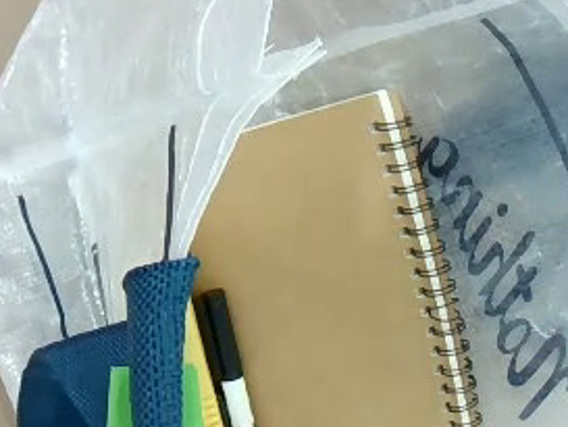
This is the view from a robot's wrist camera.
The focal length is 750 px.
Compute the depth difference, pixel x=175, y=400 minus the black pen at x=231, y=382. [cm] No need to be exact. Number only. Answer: -22
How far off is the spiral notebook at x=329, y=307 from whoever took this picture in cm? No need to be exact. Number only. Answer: 31
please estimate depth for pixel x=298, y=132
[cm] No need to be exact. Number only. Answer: 29
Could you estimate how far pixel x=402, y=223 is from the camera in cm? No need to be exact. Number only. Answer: 28
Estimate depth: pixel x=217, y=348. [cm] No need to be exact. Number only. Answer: 33
